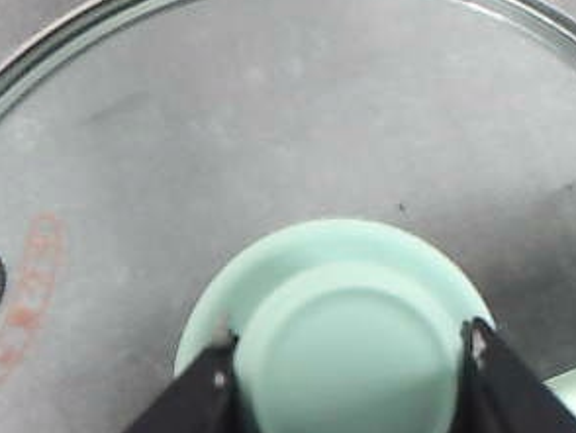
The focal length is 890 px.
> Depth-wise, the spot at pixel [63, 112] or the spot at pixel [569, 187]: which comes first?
The spot at pixel [63, 112] is closer.
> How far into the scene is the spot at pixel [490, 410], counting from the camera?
Close to 9.7 centimeters.
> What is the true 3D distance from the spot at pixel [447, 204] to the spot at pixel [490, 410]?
Roughly 28.5 centimeters.
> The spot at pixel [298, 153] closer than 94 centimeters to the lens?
Yes
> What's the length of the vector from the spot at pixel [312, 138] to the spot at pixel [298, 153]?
Somewhere around 0.9 centimeters.
